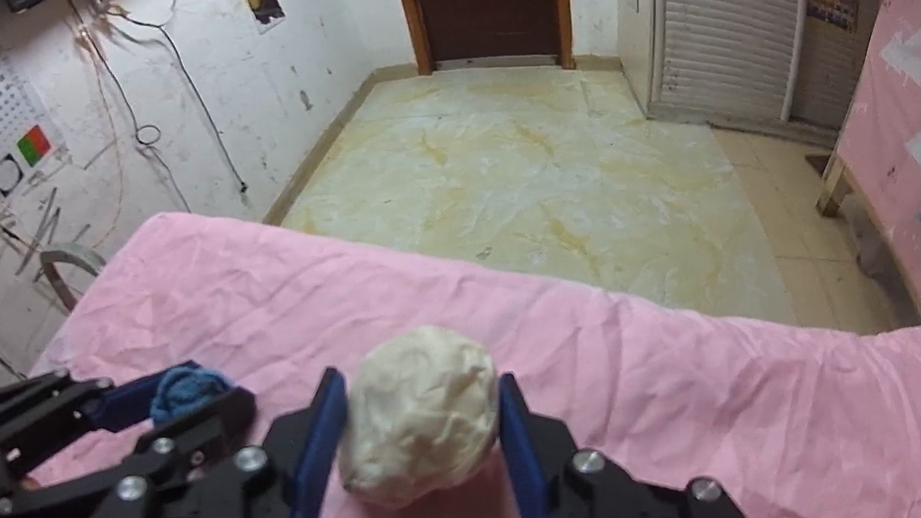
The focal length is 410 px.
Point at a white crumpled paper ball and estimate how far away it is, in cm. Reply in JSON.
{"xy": [420, 425], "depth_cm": 9.6}
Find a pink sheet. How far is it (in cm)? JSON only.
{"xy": [711, 400], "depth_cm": 11.2}
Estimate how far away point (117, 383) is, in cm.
17.6
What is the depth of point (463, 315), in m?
0.161
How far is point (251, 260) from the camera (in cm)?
21.0
